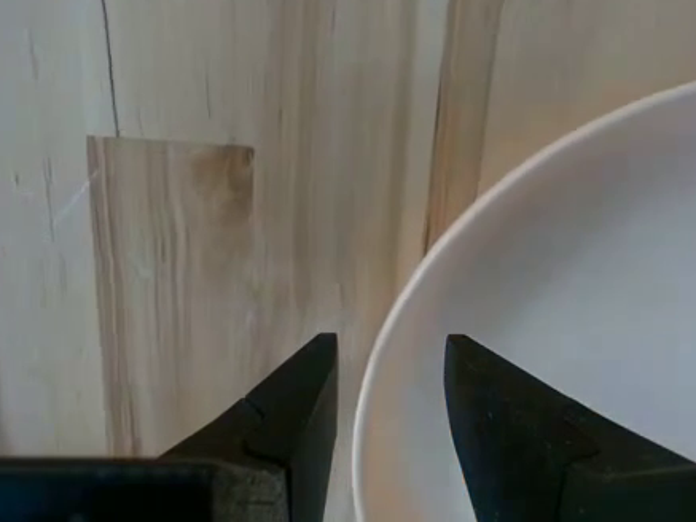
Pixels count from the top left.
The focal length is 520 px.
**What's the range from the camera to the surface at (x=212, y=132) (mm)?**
Maybe 131 mm.

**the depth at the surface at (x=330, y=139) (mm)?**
Looks like 129 mm.

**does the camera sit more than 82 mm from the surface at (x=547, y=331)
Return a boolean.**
true

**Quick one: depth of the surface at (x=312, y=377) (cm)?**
Looks like 8.1 cm.

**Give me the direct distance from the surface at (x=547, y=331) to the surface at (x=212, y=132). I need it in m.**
Looks like 0.102 m.

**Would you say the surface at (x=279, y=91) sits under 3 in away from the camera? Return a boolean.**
false

